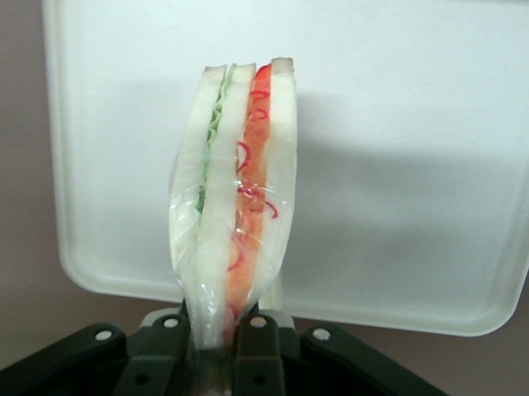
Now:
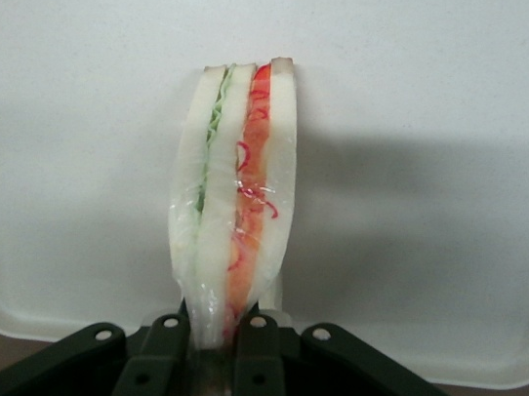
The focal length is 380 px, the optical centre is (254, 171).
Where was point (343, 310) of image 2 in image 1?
[353, 275]
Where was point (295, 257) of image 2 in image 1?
[319, 233]
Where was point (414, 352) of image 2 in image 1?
[406, 309]
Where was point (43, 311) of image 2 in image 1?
[122, 272]
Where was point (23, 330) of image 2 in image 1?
[106, 286]
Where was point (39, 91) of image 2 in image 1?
[136, 105]
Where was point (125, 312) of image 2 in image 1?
hidden
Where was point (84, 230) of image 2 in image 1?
[160, 210]
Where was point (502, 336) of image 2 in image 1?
[472, 296]
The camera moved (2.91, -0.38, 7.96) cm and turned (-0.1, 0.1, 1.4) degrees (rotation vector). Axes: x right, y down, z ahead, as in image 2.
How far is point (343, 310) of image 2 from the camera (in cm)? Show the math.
Match in image 1: (353, 275)
Lens distortion: small
Corrected for the turn = (353, 275) rotated by (0.1, -0.1, -1.4) degrees = (355, 272)
Shift in y = 272 - 310 = -38 px
Pixels from centre = 272 - 171 = 101 px
Depth = (focal length · move down - pixels from centre · move ahead) / shift = (380 · (-0.38) - 101 · 7.96) / (-38) = (-144.4 - 803.96) / (-38) = -948.36 / (-38) = 25.0 cm
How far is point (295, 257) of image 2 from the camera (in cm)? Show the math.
Match in image 1: (319, 233)
Lens distortion: small
Corrected for the turn = (319, 233) rotated by (0.1, -0.1, -1.4) degrees = (320, 231)
Shift in y = 231 - 257 = -26 px
Pixels from centre = 231 - 171 = 60 px
Depth = (focal length · move down - pixels from centre · move ahead) / shift = (380 · (-0.38) - 60 · 7.96) / (-26) = (-144.4 - 477.6) / (-26) = -622 / (-26) = 23.9 cm
